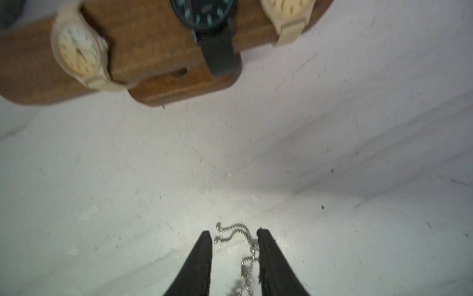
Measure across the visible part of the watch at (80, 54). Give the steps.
True size ~ 3.5 cm
Edges: (61, 67), (105, 40)
Size in pixels = sqrt((105 - 61)**2 + (67 - 40)**2) = 52 px
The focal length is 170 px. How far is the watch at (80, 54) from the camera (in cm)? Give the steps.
Depth = focal length * true size / size in pixels = 170 * 3.5 / 52 = 11.4 cm
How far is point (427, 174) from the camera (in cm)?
15.2
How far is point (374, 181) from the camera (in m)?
0.158
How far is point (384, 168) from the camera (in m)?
0.158
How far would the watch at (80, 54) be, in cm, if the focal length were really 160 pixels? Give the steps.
Depth = focal length * true size / size in pixels = 160 * 3.5 / 52 = 10.8 cm
